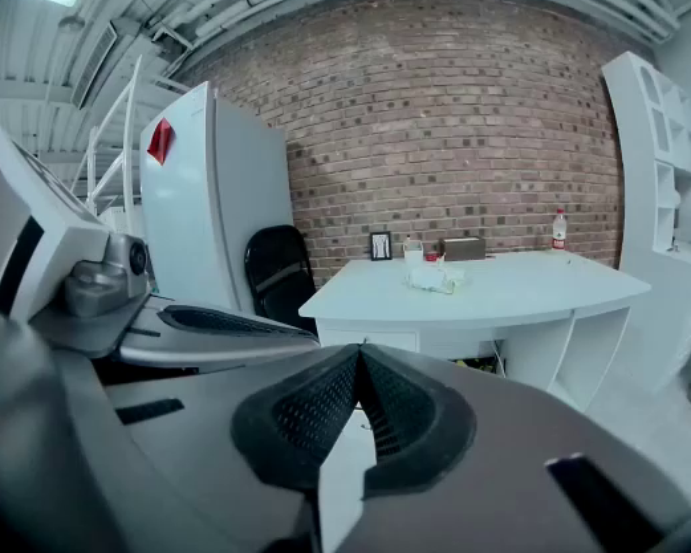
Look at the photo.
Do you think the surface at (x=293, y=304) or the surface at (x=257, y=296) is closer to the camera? the surface at (x=257, y=296)
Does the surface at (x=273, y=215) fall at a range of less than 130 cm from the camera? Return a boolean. true
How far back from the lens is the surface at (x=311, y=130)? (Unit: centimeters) 92.1 cm
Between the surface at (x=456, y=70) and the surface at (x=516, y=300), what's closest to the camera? the surface at (x=516, y=300)
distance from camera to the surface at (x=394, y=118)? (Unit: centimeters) 79.0 cm
